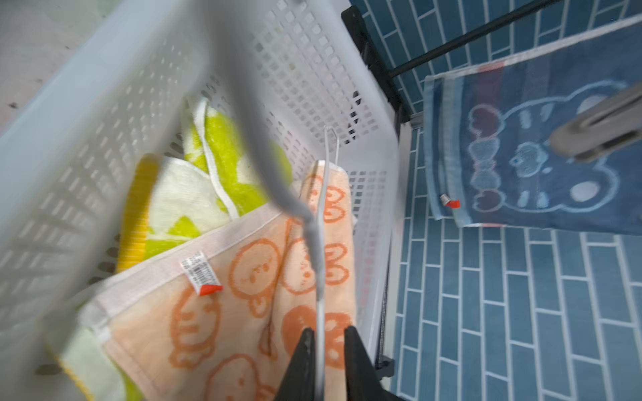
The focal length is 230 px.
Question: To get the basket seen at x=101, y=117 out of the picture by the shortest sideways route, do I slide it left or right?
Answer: Left.

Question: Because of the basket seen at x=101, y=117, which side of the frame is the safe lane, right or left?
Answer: Right.

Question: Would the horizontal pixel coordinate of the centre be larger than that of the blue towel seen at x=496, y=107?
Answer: No.

